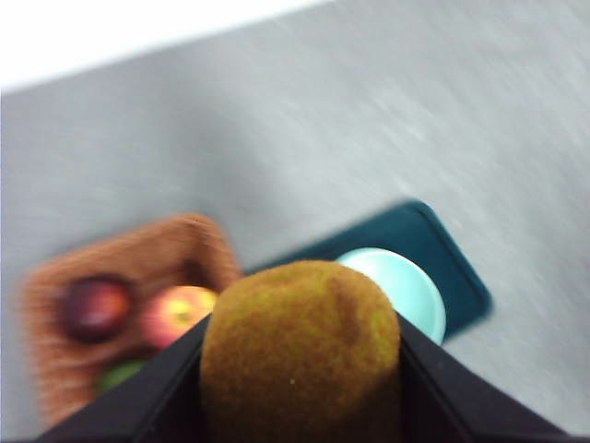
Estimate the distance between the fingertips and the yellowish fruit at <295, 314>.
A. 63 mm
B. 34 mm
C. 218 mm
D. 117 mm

B

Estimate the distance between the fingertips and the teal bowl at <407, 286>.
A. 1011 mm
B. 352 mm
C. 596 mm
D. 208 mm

B

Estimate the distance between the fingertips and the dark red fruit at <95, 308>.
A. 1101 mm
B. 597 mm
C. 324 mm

C

